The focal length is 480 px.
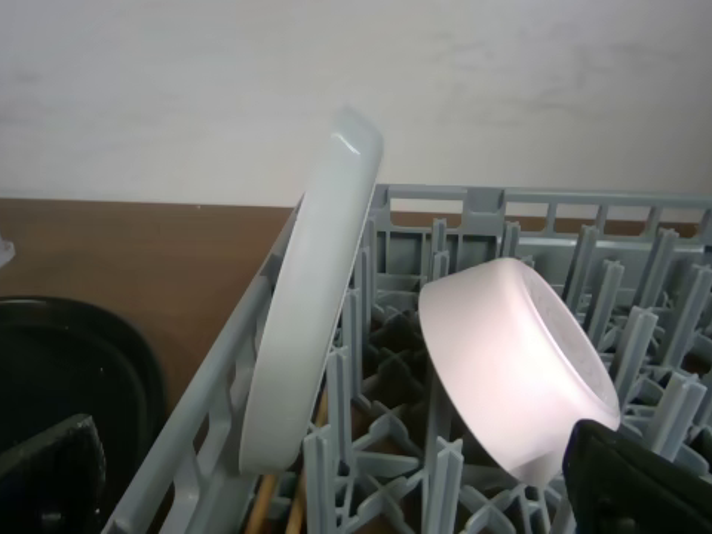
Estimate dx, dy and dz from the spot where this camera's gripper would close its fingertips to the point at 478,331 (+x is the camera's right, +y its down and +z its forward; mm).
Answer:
(62, -5, 131)

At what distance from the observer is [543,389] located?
0.695ft

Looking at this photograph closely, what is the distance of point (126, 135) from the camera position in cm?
62.6

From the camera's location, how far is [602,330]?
1.131 ft

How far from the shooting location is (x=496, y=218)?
0.420 meters

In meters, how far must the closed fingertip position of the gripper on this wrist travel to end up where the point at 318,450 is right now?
0.107

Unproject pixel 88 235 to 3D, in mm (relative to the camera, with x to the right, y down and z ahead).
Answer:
(-336, -40, 581)

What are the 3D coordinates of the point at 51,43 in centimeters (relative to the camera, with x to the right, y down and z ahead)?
(-38.5, -28.2, 57.9)

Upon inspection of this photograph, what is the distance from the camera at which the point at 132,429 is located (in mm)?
310

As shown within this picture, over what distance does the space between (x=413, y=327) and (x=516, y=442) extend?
173 mm

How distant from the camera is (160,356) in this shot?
0.381m

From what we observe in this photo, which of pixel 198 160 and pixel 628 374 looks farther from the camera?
pixel 198 160

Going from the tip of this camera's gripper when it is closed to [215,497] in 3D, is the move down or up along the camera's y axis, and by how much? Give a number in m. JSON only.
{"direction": "down", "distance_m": 0.069}

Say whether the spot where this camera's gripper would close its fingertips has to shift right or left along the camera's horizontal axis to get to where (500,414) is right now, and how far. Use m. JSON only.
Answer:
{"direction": "right", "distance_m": 0.069}

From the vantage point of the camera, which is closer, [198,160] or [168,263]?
[168,263]

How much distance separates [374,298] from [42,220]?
19.56 inches

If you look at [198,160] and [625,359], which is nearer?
[625,359]

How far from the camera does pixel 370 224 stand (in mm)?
422

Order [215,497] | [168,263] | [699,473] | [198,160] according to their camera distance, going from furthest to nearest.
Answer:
1. [198,160]
2. [168,263]
3. [699,473]
4. [215,497]

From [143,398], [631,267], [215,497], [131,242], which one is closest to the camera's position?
[215,497]

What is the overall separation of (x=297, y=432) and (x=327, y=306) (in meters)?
0.056

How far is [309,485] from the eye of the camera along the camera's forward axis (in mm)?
205

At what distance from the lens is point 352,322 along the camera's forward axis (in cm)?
29.1

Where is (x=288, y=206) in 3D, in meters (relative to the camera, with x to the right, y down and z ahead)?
(-0.092, -0.081, 0.647)

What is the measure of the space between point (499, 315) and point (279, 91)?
1.474ft

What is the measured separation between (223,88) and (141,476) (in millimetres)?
517

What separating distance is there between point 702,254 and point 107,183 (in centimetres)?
69.3
